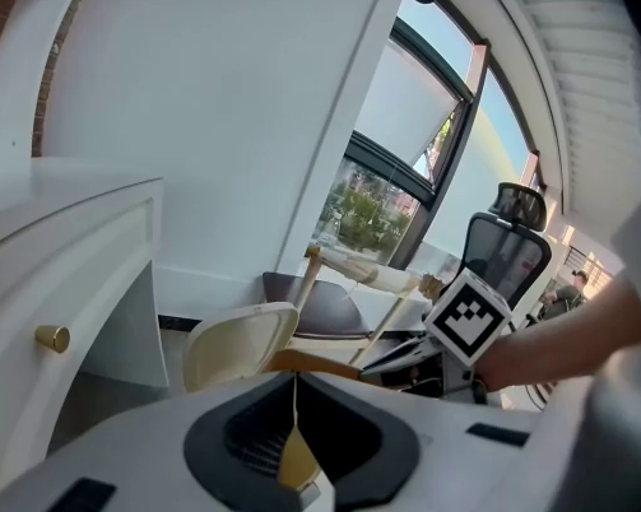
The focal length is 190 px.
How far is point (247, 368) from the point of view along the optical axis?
318 millimetres

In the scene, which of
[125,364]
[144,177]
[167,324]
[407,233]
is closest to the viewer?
[144,177]

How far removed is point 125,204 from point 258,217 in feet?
1.725

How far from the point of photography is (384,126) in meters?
1.133

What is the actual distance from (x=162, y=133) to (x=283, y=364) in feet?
2.430

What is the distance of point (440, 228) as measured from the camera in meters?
1.594

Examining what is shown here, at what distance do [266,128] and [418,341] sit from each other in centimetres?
70.5

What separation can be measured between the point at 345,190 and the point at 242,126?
73.7cm

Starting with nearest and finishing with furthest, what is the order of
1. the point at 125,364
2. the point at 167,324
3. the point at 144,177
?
the point at 144,177
the point at 125,364
the point at 167,324

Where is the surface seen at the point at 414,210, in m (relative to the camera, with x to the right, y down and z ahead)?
(0.718, -0.350, 1.416)

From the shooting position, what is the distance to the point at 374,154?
39.43 inches

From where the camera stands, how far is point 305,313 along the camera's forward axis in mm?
612

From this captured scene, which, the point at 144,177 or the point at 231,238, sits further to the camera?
the point at 231,238

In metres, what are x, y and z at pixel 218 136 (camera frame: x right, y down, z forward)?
(-0.314, -0.396, 0.522)

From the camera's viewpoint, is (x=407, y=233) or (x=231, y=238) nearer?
(x=231, y=238)

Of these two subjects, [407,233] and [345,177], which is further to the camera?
[407,233]

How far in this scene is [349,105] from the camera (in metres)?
0.615

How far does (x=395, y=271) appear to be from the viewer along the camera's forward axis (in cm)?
42.9

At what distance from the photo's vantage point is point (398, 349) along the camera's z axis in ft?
0.820

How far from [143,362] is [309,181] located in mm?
840

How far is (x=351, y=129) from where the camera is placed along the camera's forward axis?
65.4cm

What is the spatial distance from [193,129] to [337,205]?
869mm

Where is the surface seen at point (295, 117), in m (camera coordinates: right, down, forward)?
(-0.073, -0.474, 0.586)
